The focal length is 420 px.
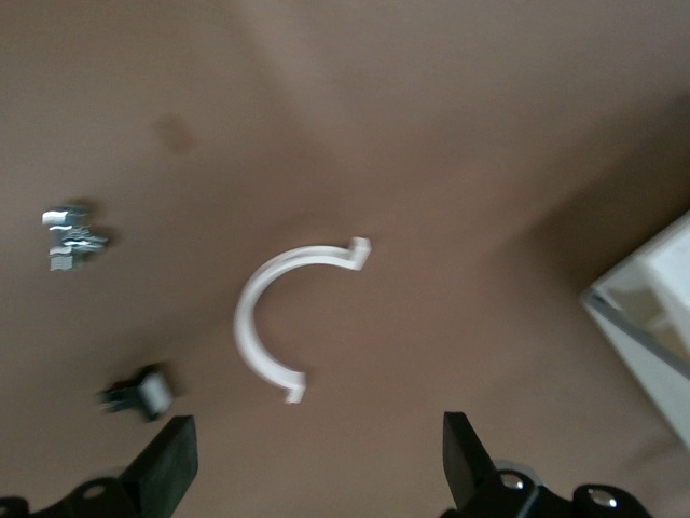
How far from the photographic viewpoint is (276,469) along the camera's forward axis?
52.3cm

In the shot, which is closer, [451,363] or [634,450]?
[451,363]

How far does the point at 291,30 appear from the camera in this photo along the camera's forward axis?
0.340 m

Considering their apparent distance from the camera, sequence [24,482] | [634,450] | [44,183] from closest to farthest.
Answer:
[44,183] < [24,482] < [634,450]

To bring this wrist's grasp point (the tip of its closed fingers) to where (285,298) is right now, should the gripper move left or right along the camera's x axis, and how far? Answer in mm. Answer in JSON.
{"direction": "left", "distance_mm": 55}

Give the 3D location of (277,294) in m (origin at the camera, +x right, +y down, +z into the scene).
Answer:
(-0.073, 0.031, 0.430)

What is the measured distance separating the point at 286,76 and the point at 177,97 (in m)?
0.093

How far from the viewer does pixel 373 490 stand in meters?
0.561

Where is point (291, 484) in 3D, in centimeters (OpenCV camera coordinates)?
(-7.3, 28.4, 53.6)

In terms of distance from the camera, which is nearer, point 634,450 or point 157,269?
point 157,269

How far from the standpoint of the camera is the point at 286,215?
1.309 ft

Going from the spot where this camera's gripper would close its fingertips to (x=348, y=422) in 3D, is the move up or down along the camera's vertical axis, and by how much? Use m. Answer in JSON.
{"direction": "down", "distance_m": 0.131}

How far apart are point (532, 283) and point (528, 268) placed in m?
0.020

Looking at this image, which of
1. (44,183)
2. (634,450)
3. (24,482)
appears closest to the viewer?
(44,183)

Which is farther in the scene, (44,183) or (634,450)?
(634,450)

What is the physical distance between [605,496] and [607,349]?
503 mm

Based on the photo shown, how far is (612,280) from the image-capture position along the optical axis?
456 mm

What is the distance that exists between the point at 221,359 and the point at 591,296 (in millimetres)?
417

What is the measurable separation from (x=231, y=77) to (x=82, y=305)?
26.3cm

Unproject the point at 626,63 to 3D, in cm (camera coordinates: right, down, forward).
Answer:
(25.9, -18.6, 38.5)

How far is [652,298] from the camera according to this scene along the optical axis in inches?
17.70

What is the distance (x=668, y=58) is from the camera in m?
0.388

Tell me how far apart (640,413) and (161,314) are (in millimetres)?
632

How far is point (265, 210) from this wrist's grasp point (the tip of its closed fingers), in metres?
0.265

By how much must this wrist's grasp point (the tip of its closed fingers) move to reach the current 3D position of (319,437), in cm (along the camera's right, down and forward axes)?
(-2.5, 15.1, 34.8)

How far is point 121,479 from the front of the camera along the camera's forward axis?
11.5 centimetres

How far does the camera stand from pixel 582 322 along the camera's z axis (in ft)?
1.626
